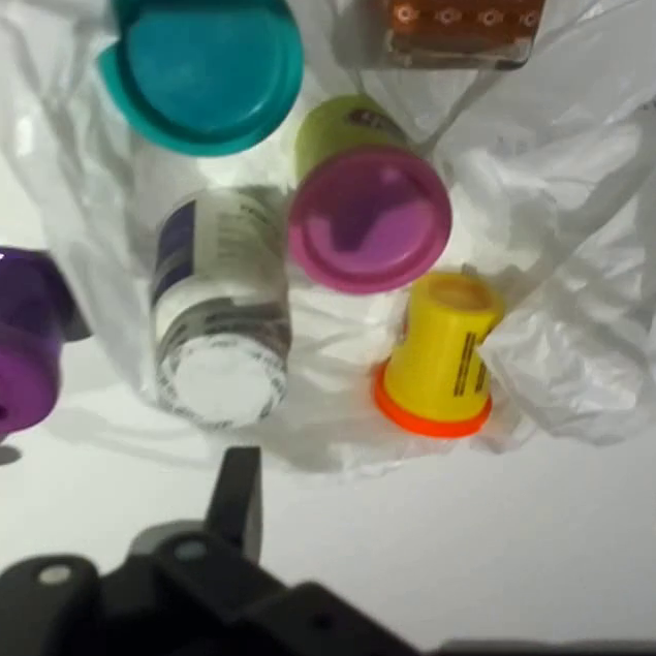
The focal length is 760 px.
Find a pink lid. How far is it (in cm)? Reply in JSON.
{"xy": [369, 214], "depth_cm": 21.7}
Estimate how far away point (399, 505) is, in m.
0.441
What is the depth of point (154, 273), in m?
0.230
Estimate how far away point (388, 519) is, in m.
0.450
